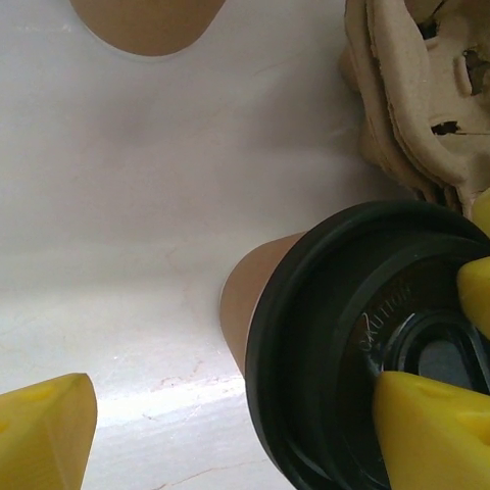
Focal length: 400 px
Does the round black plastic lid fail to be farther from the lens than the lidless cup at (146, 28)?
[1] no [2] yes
2

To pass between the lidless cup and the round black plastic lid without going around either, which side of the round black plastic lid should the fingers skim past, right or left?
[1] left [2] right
1

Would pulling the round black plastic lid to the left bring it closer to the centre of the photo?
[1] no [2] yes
2

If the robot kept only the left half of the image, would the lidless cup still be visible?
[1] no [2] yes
2

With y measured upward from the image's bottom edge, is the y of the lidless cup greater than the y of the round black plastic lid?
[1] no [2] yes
2

